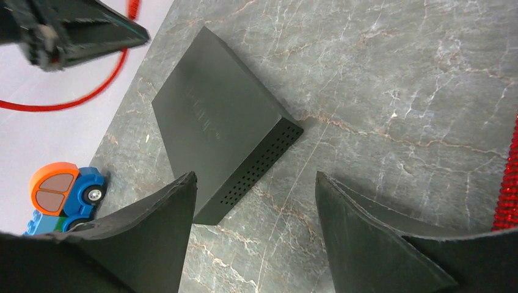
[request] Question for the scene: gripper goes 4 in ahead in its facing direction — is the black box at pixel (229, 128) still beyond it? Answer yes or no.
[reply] No
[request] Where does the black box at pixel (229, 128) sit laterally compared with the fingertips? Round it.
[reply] 2 cm to the left, more or less.
